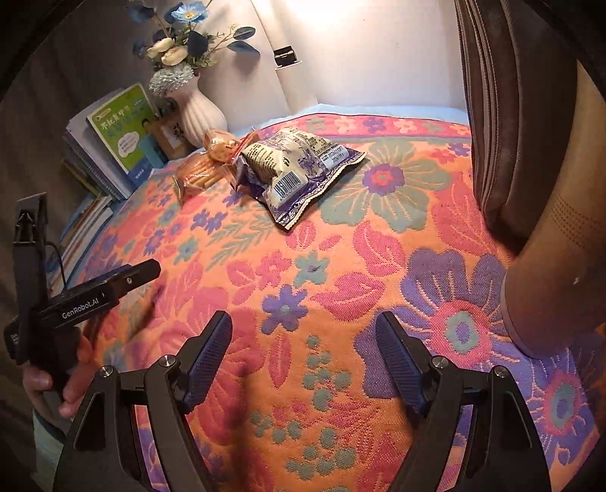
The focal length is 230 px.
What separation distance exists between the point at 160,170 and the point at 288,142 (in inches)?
16.90

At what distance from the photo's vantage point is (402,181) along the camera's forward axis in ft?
0.604

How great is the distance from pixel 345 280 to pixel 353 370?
5.7 cm

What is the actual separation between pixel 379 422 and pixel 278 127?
1.098ft

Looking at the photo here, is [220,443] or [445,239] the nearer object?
[220,443]

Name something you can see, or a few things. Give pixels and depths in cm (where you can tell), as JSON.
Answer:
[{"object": "rice bars", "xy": [220, 146], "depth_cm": 27.0}, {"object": "cloth", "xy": [379, 265], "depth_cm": 14.4}, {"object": "purple-and-white snack bag", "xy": [299, 167], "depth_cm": 19.7}, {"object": "brown suitcase", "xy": [500, 114]}]

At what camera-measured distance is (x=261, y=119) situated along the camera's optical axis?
17.36 inches

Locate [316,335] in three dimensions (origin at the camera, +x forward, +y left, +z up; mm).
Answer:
(129, -9, -48)

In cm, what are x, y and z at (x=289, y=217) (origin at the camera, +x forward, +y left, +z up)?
(18.9, 0.9, 2.9)

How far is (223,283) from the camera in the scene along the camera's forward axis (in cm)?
17.6

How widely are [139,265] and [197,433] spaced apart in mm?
143

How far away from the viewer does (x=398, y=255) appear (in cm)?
14.3

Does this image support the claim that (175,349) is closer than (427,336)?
No

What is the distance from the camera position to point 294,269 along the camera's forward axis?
6.47 inches

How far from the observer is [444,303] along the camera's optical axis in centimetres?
11.1

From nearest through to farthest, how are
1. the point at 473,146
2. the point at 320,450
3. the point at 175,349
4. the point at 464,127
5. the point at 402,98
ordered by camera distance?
the point at 320,450 → the point at 473,146 → the point at 175,349 → the point at 464,127 → the point at 402,98

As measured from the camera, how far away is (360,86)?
12.74 inches

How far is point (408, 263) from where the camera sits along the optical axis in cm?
13.6
